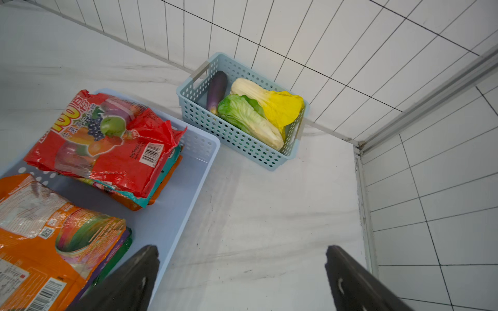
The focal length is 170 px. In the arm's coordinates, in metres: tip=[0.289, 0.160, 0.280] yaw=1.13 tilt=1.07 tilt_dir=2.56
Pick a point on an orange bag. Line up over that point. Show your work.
Orange bag: at (40, 242)
Spot straight below the gripper: (203, 272)
Error right in the picture: about -0.203 m
Error up in the picture: about 0.021 m
Picture right, in the arm's axes = (cos(yaw), sin(yaw)) = (cos(1.13), sin(1.13)) = (0.427, 0.904)
Picture up, in the arm's axes = (-sin(yaw), cos(yaw)) = (-0.904, 0.427)
Move = error right * picture right + error up * picture up = -0.203 * (0.427, 0.904) + 0.021 * (-0.904, 0.427) = (-0.106, -0.175) m
New position = tip + move = (0.289, 0.160) + (-0.106, -0.175) = (0.183, -0.015) m
Distance to move = sqrt((-0.106)^2 + (-0.175)^2) = 0.205 m
Lined up already (within 0.02 m)? 0.205 >= 0.02, so no
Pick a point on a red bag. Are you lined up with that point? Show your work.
Red bag: at (108, 145)
Spot straight below the gripper: (203, 272)
Error right in the picture: about -0.161 m
Error up in the picture: about 0.134 m
Picture right, in the arm's axes = (cos(yaw), sin(yaw)) = (cos(1.13), sin(1.13)) = (0.427, 0.904)
Picture up, in the arm's axes = (-sin(yaw), cos(yaw)) = (-0.904, 0.427)
Move = error right * picture right + error up * picture up = -0.161 * (0.427, 0.904) + 0.134 * (-0.904, 0.427) = (-0.190, -0.088) m
New position = tip + move = (0.289, 0.160) + (-0.190, -0.088) = (0.099, 0.072) m
Distance to move = sqrt((-0.190)^2 + (-0.088)^2) = 0.209 m
Lined up (within 0.02 m)? 0.209 >= 0.02, so no
